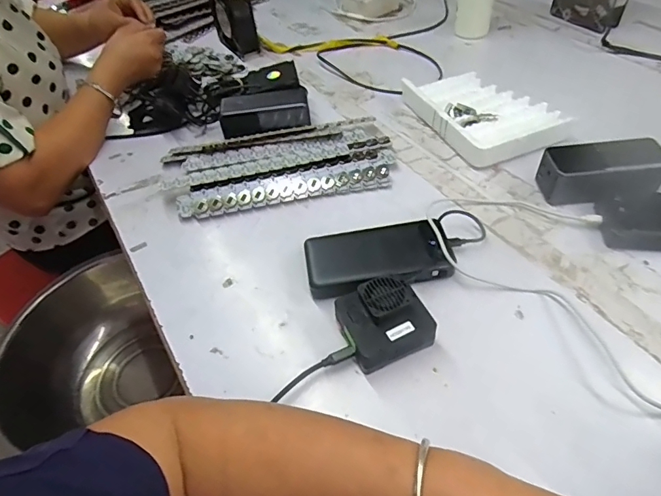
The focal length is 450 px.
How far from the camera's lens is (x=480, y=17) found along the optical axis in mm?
832

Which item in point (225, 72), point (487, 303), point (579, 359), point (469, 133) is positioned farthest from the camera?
point (225, 72)

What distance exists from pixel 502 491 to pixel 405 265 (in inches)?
10.28

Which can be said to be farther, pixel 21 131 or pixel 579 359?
pixel 21 131

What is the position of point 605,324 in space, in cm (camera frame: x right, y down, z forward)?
(26.3, 7.4, 43.4)

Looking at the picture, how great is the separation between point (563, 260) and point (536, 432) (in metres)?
0.197

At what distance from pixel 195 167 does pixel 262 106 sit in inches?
5.20

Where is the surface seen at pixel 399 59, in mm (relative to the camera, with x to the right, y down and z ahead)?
(123, -336, 810)

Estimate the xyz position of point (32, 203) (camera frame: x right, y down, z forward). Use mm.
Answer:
(-423, -64, 643)

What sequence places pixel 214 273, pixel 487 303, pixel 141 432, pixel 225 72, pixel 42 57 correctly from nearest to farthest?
1. pixel 141 432
2. pixel 487 303
3. pixel 214 273
4. pixel 42 57
5. pixel 225 72

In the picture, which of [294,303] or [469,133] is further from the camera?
[469,133]

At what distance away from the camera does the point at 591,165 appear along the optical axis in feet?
1.696

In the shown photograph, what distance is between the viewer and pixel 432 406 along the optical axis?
40.1 centimetres

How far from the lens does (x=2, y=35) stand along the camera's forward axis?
65.8cm

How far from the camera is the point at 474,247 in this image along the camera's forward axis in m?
0.504

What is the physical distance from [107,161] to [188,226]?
0.735 feet

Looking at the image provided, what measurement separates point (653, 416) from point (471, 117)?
0.421 metres

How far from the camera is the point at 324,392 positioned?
0.423 meters

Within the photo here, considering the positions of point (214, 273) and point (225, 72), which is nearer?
point (214, 273)

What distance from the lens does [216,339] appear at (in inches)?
18.26

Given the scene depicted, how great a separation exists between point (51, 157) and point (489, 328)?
609 millimetres

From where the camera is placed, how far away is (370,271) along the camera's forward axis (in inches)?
18.51

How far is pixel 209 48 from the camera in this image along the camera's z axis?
90.4 centimetres
